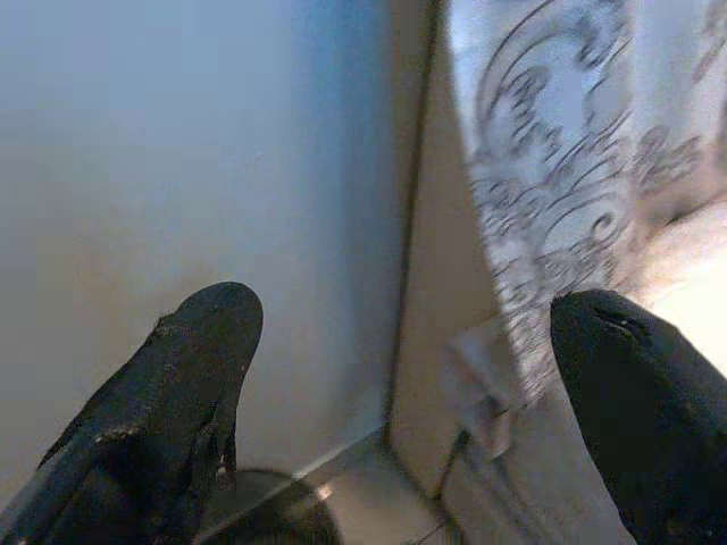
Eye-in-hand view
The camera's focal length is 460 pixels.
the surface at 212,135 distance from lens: 12.2 inches
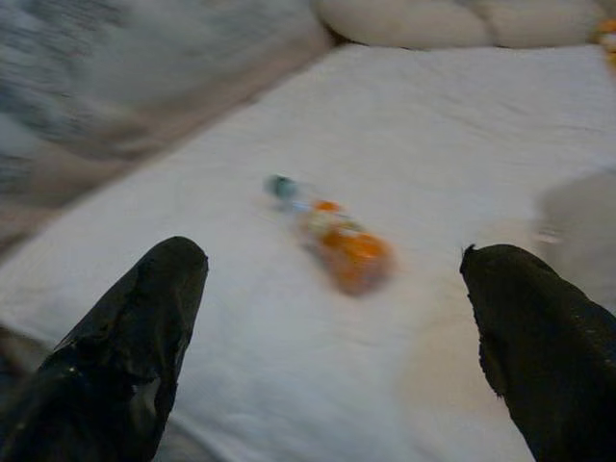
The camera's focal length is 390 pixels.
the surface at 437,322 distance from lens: 13.2 inches
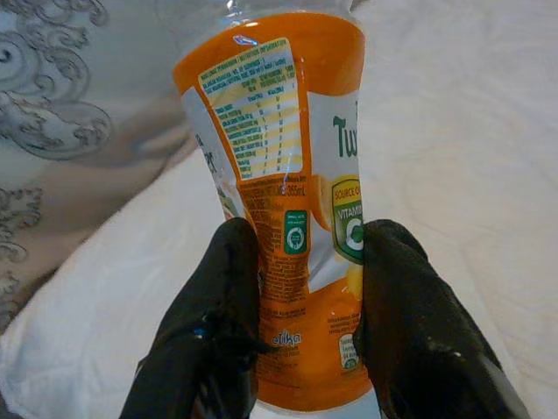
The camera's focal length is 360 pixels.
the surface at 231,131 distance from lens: 3.3 inches
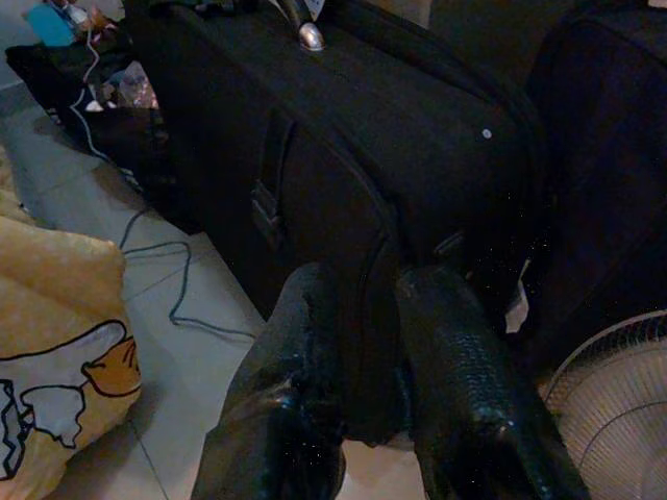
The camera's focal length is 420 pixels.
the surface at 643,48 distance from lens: 14.0 inches
